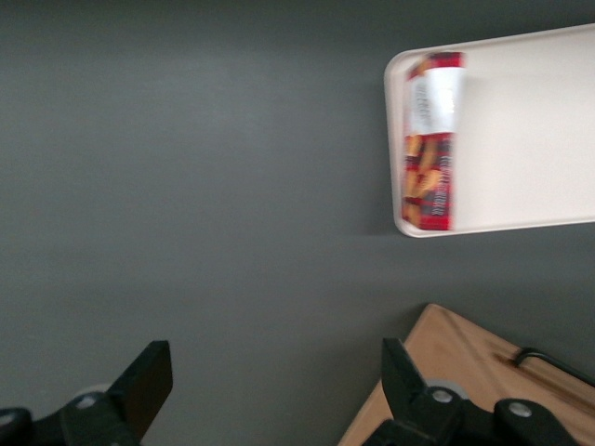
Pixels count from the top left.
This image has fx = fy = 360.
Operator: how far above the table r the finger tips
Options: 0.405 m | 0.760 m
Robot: 0.405 m
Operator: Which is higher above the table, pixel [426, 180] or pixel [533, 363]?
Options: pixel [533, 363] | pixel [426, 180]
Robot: pixel [533, 363]
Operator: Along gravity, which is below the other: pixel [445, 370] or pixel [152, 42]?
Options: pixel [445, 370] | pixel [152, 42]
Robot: pixel [152, 42]
